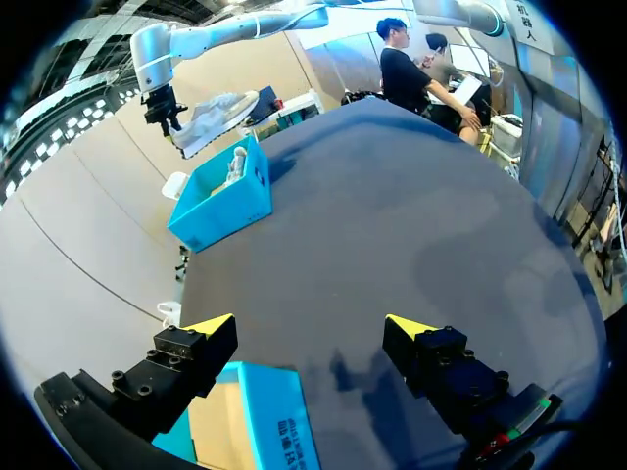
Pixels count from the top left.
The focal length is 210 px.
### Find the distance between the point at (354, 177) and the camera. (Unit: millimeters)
roughly 532 mm

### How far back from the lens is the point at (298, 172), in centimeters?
roughly 65.4 cm

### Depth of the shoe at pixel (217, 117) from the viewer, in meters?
roughly 0.449 m

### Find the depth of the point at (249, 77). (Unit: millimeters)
roughly 1731 mm

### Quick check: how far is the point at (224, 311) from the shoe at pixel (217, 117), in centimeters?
roughly 50.2 cm

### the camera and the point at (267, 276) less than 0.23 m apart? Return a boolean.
false

